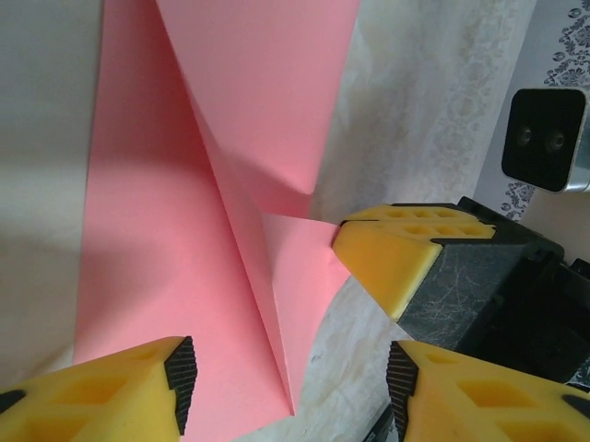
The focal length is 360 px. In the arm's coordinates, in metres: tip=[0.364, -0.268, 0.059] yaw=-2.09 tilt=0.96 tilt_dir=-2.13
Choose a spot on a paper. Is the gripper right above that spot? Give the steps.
Paper: pixel (201, 248)
Going straight down, the gripper lands at: (180, 294)
Error right in the picture ≈ 0.011 m
Error up in the picture ≈ 0.012 m
Picture right, in the arm's axes = (cos(yaw), sin(yaw)) = (cos(-2.09), sin(-2.09)) = (-0.496, -0.868)
Picture up, in the arm's axes = (-sin(yaw), cos(yaw)) = (0.868, -0.496)
Move = error right * picture right + error up * picture up = 0.011 * (-0.496, -0.868) + 0.012 * (0.868, -0.496) = (0.005, -0.015) m
Target = tip + move = (0.364, -0.268) + (0.005, -0.015) = (0.369, -0.283) m
Distance to move = sqrt(0.005^2 + (-0.015)^2) = 0.016 m
Lined up (within 0.02 m)? 0.016 < 0.02, so yes
